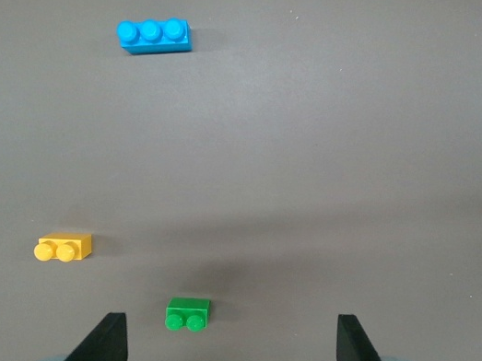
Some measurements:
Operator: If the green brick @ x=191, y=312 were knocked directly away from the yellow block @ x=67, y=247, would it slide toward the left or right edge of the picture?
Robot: right
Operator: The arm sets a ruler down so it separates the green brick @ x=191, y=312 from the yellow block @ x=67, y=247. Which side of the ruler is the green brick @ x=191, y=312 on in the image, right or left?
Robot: right
